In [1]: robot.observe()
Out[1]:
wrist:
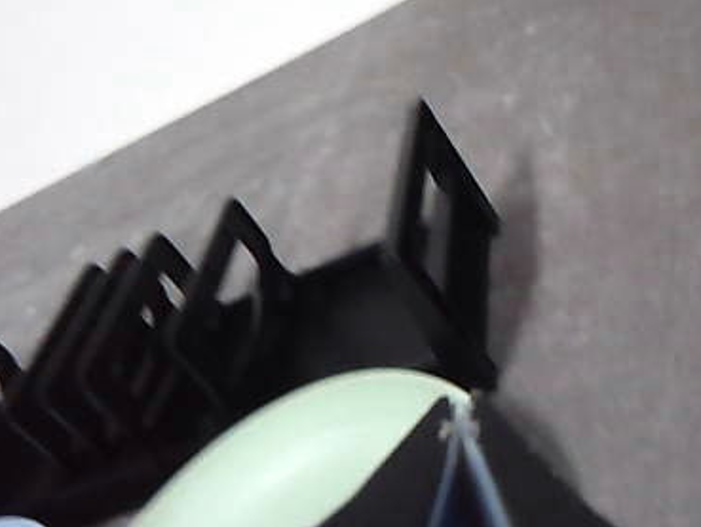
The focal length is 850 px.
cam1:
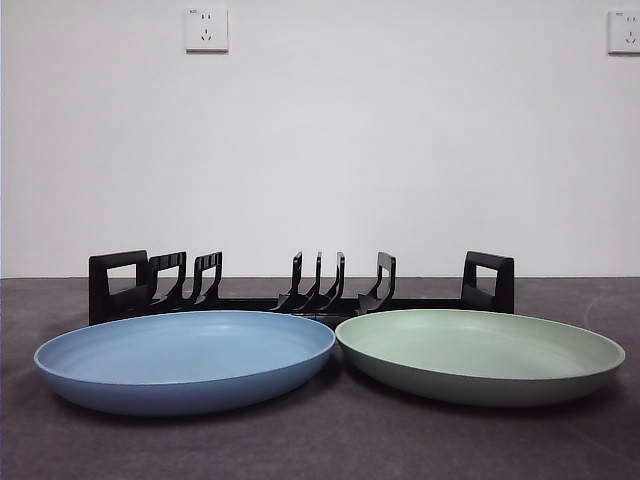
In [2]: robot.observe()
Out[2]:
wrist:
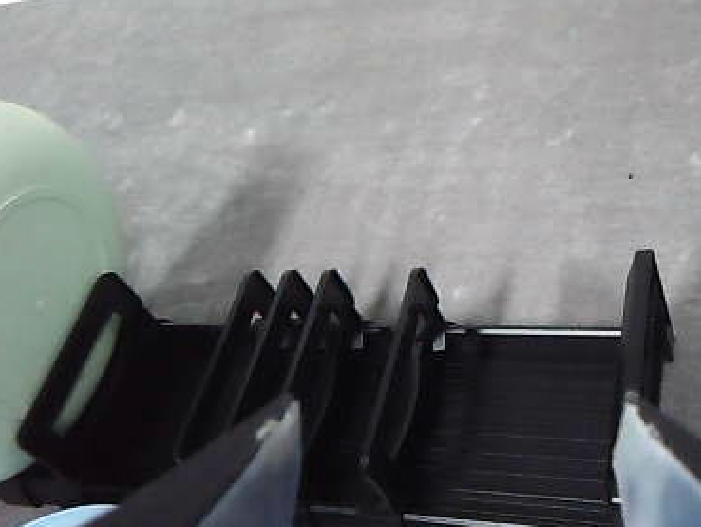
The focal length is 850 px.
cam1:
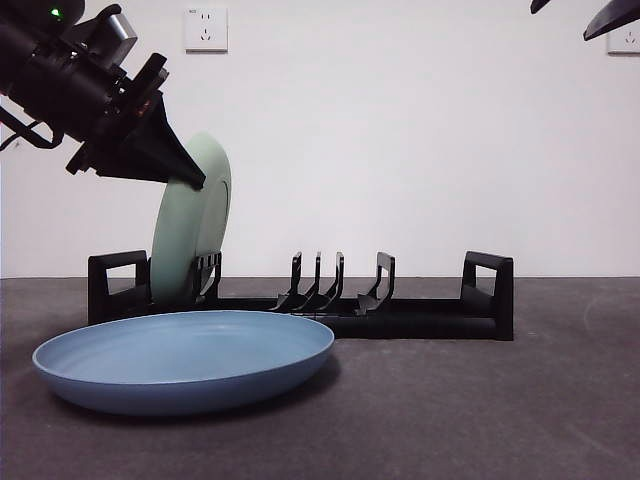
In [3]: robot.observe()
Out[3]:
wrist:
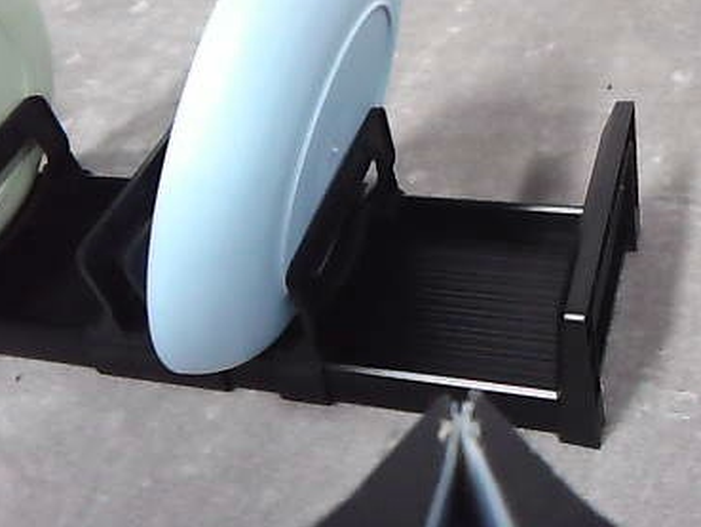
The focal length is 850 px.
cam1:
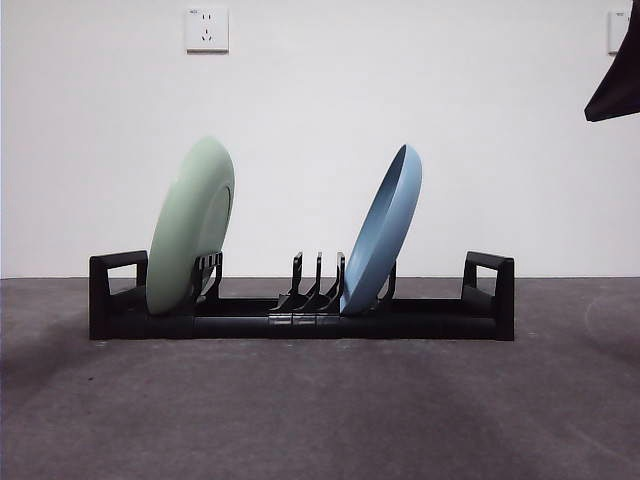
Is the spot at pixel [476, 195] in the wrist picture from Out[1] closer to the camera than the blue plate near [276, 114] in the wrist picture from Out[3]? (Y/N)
N
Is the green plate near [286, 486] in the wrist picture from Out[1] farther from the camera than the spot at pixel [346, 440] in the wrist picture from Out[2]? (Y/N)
N
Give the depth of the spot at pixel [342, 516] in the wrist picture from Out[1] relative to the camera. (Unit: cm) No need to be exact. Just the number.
9
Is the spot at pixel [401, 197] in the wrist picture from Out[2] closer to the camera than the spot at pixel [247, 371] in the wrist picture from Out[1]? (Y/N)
N
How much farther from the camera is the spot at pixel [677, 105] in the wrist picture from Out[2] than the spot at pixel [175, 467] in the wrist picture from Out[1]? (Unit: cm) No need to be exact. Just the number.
9
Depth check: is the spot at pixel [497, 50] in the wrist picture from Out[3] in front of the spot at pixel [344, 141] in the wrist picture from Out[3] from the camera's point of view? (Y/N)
N
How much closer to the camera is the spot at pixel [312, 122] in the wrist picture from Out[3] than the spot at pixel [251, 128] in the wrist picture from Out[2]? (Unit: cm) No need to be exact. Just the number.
38
